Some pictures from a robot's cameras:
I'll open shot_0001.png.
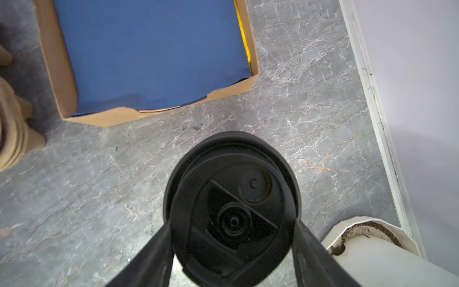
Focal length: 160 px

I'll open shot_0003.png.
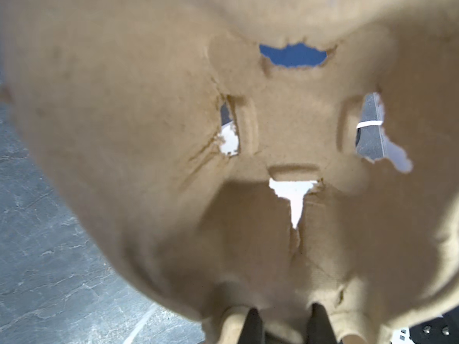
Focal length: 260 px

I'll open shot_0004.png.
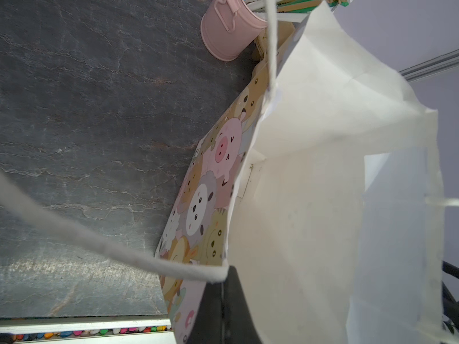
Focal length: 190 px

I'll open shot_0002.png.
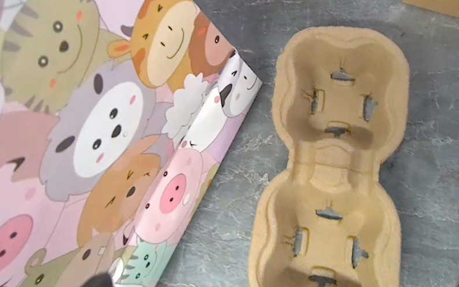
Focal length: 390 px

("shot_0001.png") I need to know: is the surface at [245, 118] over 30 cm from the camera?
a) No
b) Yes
a)
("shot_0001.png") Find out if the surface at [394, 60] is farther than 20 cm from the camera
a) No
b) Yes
b)
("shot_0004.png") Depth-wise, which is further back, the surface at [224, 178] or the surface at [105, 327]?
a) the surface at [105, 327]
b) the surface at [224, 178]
a)
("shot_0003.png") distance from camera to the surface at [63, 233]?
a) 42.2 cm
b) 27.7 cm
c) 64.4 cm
a)
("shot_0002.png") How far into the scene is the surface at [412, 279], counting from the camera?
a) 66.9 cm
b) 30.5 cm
b)
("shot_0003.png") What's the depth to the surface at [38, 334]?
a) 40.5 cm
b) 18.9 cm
a)
